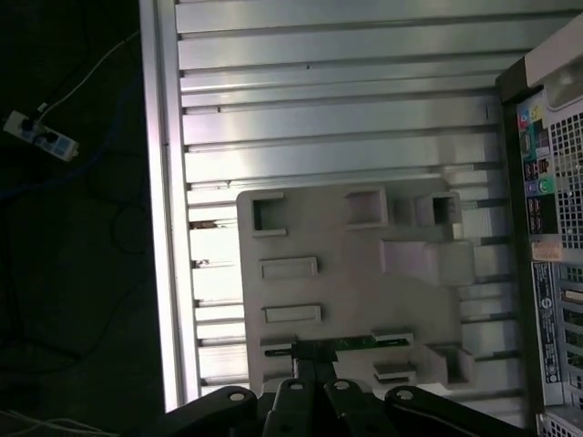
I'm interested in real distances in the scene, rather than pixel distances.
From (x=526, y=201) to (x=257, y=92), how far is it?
29.4 cm

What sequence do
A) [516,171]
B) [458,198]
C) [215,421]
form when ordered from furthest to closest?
[516,171]
[458,198]
[215,421]

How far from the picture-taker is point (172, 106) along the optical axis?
371 millimetres

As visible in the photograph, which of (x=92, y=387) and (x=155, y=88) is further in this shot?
(x=92, y=387)

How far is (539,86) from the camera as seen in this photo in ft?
1.058

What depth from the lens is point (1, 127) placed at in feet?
3.835

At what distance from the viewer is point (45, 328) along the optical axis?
45.78 inches

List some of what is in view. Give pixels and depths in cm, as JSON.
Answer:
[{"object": "slatted aluminium table", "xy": [346, 119], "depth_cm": 37.6}, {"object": "grey fixture", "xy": [355, 291], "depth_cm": 36.1}, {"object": "power strip", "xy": [41, 134], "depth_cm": 115.1}]

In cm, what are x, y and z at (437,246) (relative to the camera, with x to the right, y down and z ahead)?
(9.3, 1.5, 22.7)

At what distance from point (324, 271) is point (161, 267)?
16.5cm

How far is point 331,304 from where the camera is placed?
360 millimetres

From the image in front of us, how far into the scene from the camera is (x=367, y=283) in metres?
0.362

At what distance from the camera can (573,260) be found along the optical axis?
30.4 centimetres

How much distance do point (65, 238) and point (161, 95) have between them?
1.020 meters

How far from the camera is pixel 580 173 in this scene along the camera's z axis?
29.1 centimetres

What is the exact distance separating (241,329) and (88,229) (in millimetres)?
1025

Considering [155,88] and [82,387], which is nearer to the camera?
[155,88]

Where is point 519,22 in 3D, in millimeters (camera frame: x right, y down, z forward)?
(245, -215, 382)
